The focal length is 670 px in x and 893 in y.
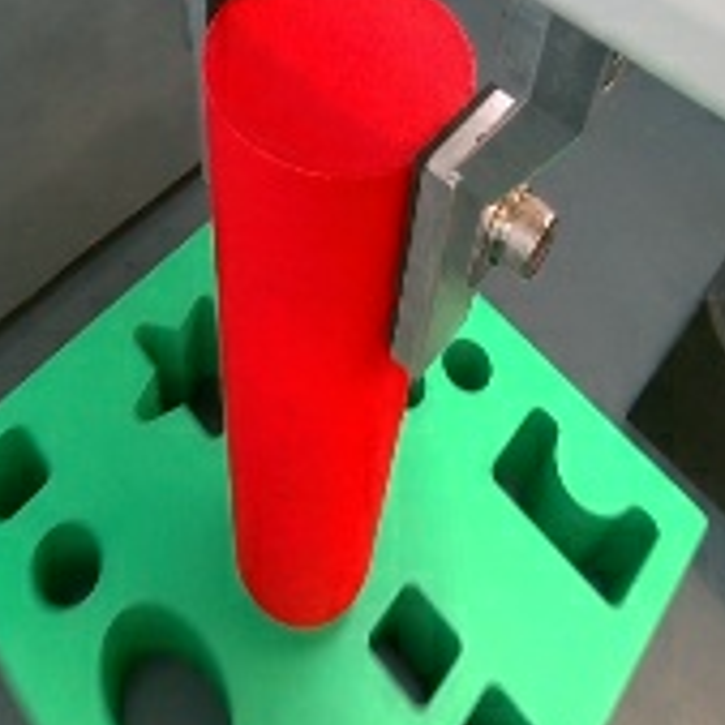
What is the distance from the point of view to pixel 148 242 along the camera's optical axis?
14.50 inches

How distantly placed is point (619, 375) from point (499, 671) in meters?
0.18

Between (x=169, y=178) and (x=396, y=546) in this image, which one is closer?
(x=396, y=546)

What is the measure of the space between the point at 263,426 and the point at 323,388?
2.2 centimetres

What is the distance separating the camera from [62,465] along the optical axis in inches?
9.98

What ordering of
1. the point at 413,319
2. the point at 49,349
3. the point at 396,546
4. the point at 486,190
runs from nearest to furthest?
the point at 486,190
the point at 413,319
the point at 396,546
the point at 49,349

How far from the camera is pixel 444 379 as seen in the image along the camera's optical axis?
299 millimetres

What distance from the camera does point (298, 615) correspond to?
0.737 feet

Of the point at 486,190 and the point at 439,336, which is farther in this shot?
the point at 439,336

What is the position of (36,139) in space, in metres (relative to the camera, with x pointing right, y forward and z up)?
(-0.166, 0.326, 0.086)

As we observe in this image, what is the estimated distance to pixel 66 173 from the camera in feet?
1.10

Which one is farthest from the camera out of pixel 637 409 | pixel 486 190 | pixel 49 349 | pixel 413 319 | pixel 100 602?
pixel 637 409

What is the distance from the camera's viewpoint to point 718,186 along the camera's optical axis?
0.46 meters

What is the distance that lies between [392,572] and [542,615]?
0.06 m

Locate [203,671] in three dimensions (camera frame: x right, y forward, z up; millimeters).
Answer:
(-64, 263, -93)

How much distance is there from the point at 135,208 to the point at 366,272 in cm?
27.6

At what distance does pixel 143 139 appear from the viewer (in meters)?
0.36

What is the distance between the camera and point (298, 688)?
0.762 feet

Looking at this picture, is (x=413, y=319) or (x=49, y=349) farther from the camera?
(x=49, y=349)

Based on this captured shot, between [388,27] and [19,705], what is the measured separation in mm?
246

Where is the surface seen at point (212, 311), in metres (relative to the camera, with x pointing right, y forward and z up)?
(-0.070, 0.309, 0.018)

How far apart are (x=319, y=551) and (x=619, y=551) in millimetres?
167

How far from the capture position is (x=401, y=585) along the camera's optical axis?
0.26 meters
